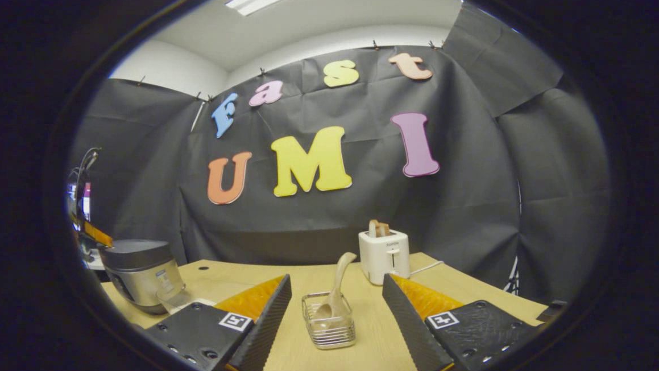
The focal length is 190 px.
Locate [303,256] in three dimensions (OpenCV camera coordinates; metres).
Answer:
(-0.117, 0.349, 0.764)

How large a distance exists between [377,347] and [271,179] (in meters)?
0.835

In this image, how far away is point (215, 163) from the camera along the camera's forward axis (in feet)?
3.191

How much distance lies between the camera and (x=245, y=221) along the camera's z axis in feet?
2.794

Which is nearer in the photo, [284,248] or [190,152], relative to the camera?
[284,248]

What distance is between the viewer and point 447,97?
2.267ft

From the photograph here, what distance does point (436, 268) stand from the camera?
1.652 feet

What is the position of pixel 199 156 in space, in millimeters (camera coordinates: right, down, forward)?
(-878, -254, 1036)

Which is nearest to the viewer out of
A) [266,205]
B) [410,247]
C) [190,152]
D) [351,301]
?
[351,301]

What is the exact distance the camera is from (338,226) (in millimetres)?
749

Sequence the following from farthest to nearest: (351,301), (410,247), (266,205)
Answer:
(266,205) → (410,247) → (351,301)

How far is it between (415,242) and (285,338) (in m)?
0.646

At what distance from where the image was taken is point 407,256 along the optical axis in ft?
1.548

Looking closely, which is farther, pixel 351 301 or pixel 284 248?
pixel 284 248

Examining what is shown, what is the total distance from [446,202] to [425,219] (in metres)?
0.125

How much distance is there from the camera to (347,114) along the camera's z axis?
823 millimetres

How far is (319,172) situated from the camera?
2.628ft

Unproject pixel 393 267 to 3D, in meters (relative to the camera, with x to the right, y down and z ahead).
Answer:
(0.181, 0.256, 0.455)

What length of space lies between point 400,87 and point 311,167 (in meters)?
0.626

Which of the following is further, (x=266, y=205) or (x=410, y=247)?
(x=266, y=205)

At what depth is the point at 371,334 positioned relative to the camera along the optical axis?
229mm

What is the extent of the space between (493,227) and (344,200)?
0.702 m

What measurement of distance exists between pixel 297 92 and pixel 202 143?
0.747 m
